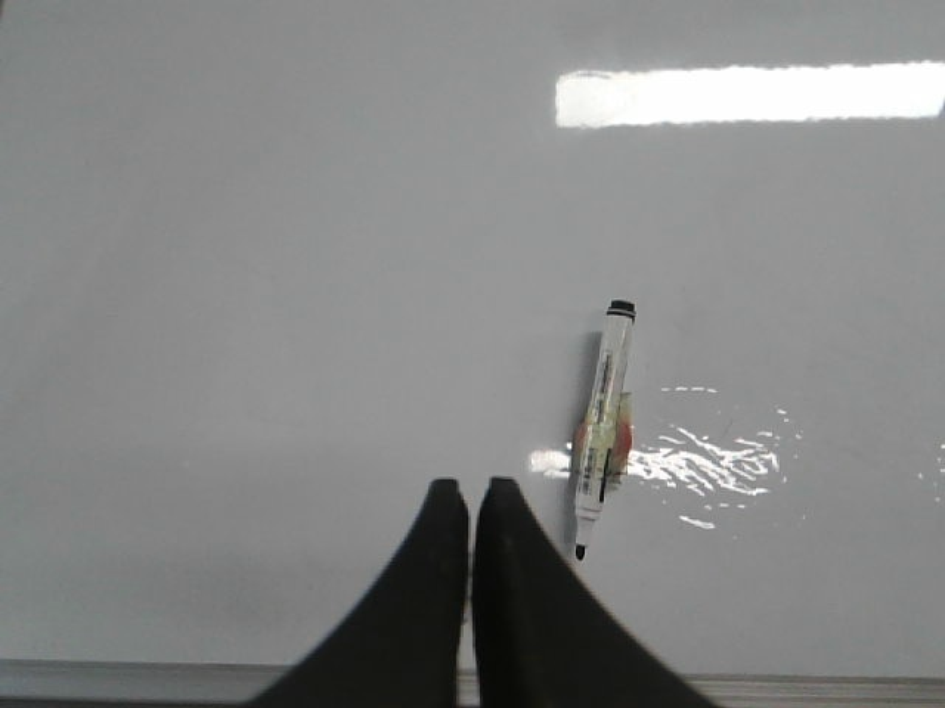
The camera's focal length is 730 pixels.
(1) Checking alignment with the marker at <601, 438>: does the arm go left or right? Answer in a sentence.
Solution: To grasp the marker at <601, 438>, the jaws have to slide right.
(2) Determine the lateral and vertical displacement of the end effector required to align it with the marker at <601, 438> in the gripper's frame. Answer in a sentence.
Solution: Aligning the claw with the marker at <601, 438> in the gripper's frame takes 7.1cm right and 11.9cm down.
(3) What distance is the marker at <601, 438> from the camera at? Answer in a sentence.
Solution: The range from the camera to the marker at <601, 438> is 38.4cm.
